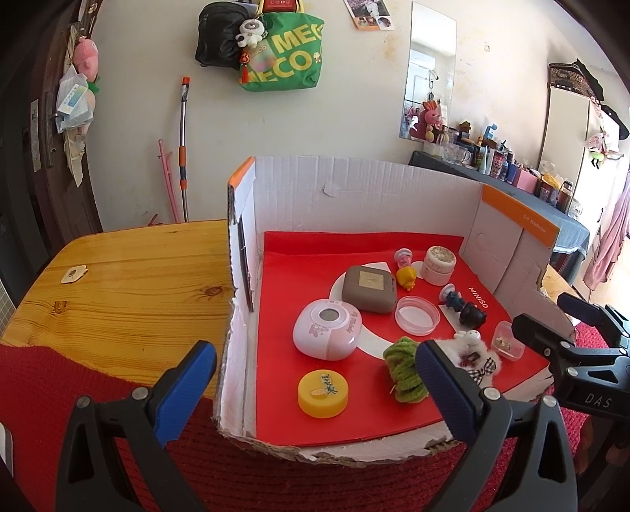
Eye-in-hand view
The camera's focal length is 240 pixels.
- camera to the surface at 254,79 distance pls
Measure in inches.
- 27.4 inches
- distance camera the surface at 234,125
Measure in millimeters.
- 914 millimeters
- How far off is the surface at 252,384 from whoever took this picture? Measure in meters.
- 0.139 meters
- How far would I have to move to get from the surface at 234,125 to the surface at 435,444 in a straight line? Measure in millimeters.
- 1206 millimeters
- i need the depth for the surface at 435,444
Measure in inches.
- 3.2 inches
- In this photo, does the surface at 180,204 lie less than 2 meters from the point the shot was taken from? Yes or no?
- Yes
